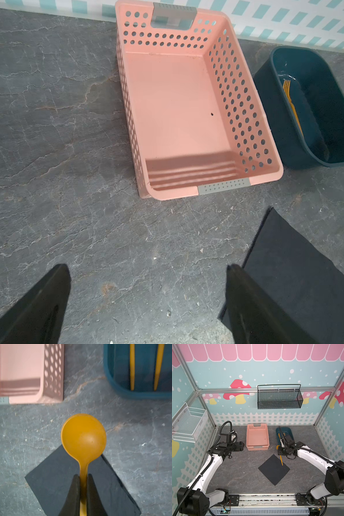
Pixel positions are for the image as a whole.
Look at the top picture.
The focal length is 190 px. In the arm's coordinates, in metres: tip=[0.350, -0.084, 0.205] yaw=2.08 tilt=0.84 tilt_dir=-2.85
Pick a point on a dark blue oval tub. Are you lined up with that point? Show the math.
Dark blue oval tub: at (298, 160)
Where the gripper would land, going straight down: (111, 254)
Offset right in the image ≈ 0.331 m
Offset up in the image ≈ 0.144 m
Image right, in the arm's axes = (cos(yaw), sin(yaw)) = (cos(2.08), sin(2.08)) = (-0.487, 0.873)
Image up, in the arm's axes = (-sin(yaw), cos(yaw)) = (-0.873, -0.487)
Move = offset right * image right + offset up * image up = 0.331 * (-0.487, 0.873) + 0.144 * (-0.873, -0.487) = (-0.287, 0.219) m
Goal = tip + move = (0.350, -0.084) + (-0.287, 0.219) = (0.063, 0.135) m
Length of the move = sqrt((-0.287)^2 + 0.219^2) = 0.361 m
Lined up (within 0.02 m)? 0.361 >= 0.02, so no
